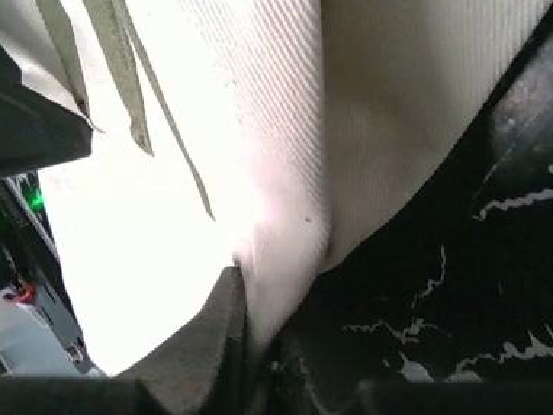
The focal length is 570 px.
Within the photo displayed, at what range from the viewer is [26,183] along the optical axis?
1.039 ft

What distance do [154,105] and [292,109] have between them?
0.216ft

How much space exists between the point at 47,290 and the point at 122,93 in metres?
0.219

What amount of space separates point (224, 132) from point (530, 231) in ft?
0.200

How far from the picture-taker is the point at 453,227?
0.105 meters

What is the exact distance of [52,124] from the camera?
6.39 inches

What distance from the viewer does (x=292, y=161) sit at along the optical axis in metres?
0.104

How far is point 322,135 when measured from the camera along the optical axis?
0.101 metres

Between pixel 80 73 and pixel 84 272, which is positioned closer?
pixel 80 73

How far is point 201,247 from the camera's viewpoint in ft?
0.551

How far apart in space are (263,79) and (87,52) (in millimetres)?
90

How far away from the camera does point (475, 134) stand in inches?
3.68

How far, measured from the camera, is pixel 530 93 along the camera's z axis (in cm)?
8.4

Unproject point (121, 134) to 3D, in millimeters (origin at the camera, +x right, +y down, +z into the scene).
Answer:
(-49, -23, 179)

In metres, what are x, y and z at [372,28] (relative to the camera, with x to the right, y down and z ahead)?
(0.016, -0.031, 0.097)

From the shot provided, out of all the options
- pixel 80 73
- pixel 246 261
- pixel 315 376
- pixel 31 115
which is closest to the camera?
pixel 315 376

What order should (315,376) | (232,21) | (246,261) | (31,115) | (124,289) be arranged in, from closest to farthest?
(315,376)
(232,21)
(246,261)
(31,115)
(124,289)

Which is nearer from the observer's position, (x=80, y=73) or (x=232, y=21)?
(x=232, y=21)

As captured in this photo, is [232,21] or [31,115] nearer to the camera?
[232,21]

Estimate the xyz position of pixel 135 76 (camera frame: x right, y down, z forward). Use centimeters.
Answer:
(-3.9, -3.6, 15.7)

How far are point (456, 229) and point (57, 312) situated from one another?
0.301 m

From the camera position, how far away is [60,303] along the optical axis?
329 millimetres
